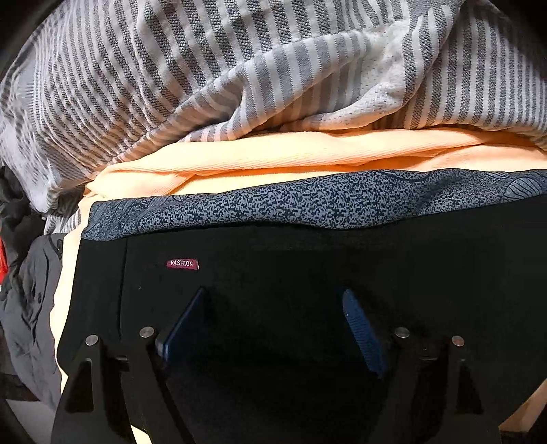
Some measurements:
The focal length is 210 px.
[INFO] distance from the surface at (311, 307) to the surface at (325, 210) (millimetres): 64
[INFO] the surface at (134, 124) depth estimate (millimetres): 158
[INFO] the surface at (325, 210) or the surface at (295, 394) nearer camera: surface at (295, 394)
[INFO] depth reading for the surface at (395, 118) (millimetres): 141
[INFO] camera depth of the surface at (311, 307) (millimetres): 120
[INFO] the surface at (130, 297) observed depth (millimetres): 134
